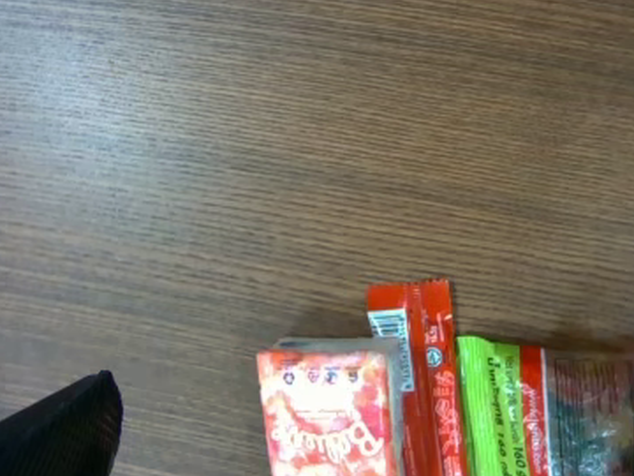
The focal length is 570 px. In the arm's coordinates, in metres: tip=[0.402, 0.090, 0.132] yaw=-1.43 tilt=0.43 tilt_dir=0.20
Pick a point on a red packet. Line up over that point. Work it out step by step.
Red packet: pixel (409, 305)
Spot straight below the gripper: (405, 282)
Gap right in the image: about 0.002 m
Gap up in the image: about -0.009 m
Image right, in the arm's axes = (cos(yaw), sin(yaw)) = (cos(-1.43), sin(-1.43)) = (0.140, -0.990)
Image up, in the arm's axes = (-sin(yaw), cos(yaw)) = (0.990, 0.140)
Move = gap right * image right + gap up * image up = 0.002 * (0.140, -0.990) + (-0.009) * (0.990, 0.140) = (-0.009, -0.003) m
Target = tip + move = (0.402, 0.090) + (-0.009, -0.003) = (0.393, 0.087) m
Distance to move = sqrt((-0.009)^2 + (-0.003)^2) = 0.009 m
Lined up before the move (within 0.02 m)? 0.009 < 0.02, so yes
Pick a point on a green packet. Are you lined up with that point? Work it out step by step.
Green packet: pixel (550, 401)
Spot straight below the gripper: (405, 282)
Gap right in the image: about 0.056 m
Gap up in the image: about -0.041 m
Image right, in the arm's axes = (cos(yaw), sin(yaw)) = (cos(-1.43), sin(-1.43)) = (0.140, -0.990)
Image up, in the arm's axes = (-sin(yaw), cos(yaw)) = (0.990, 0.140)
Move = gap right * image right + gap up * image up = 0.056 * (0.140, -0.990) + (-0.041) * (0.990, 0.140) = (-0.033, -0.061) m
Target = tip + move = (0.402, 0.090) + (-0.033, -0.061) = (0.369, 0.029) m
Distance to move = sqrt((-0.033)^2 + (-0.061)^2) = 0.069 m
Lined up (within 0.02 m)? 0.069 >= 0.02, so no
